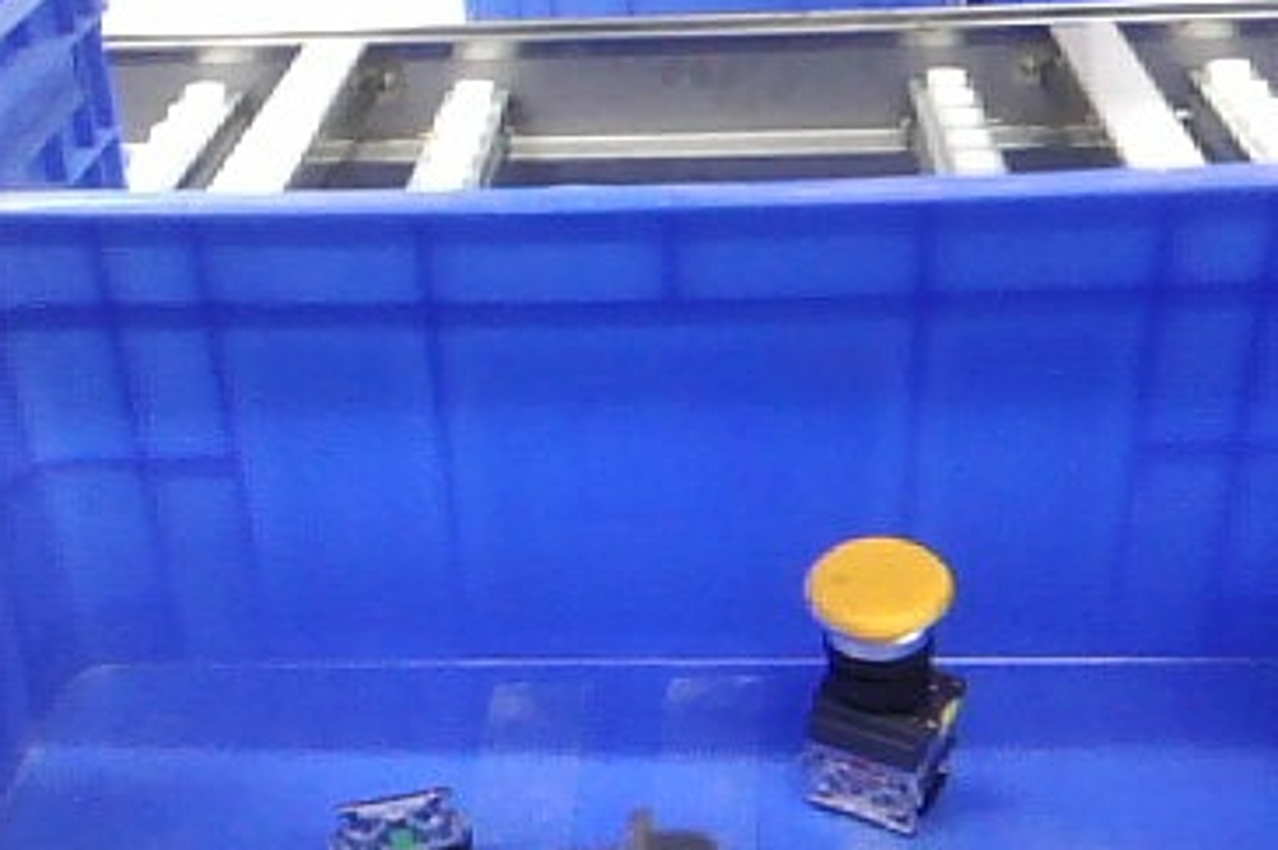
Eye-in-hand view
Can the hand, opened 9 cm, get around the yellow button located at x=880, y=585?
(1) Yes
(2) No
(1)

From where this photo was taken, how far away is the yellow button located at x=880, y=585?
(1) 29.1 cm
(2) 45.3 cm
(2)

